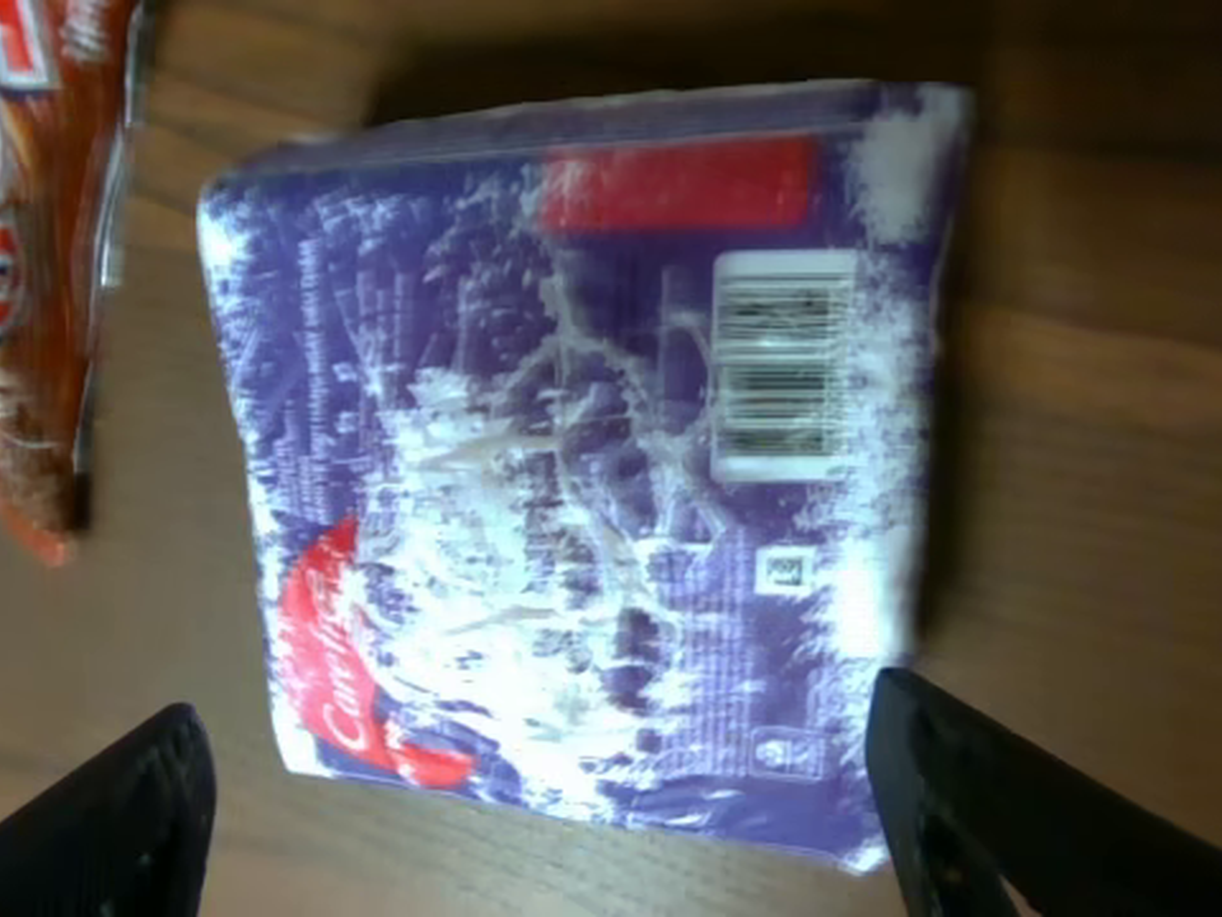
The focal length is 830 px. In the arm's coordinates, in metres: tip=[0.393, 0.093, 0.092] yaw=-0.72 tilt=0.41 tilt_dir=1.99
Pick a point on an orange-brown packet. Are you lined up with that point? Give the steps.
Orange-brown packet: pixel (44, 52)
Going straight down, the gripper lands at: (613, 605)
Error right in the picture ≈ -0.127 m
Error up in the picture ≈ 0.095 m
Picture right, in the arm's axes = (cos(yaw), sin(yaw)) = (cos(-0.72), sin(-0.72)) = (0.752, -0.659)
Picture up, in the arm's axes = (-sin(yaw), cos(yaw)) = (0.659, 0.752)
Move = error right × picture right + error up × picture up = -0.127 × (0.752, -0.659) + 0.095 × (0.659, 0.752) = (-0.033, 0.155) m
New position = tip + move = (0.393, 0.093) + (-0.033, 0.155) = (0.360, 0.248) m
Length of the move = √((-0.033)² + 0.155²) = 0.158 m
Lined up (within 0.02 m)? 0.158 ≥ 0.02, so no
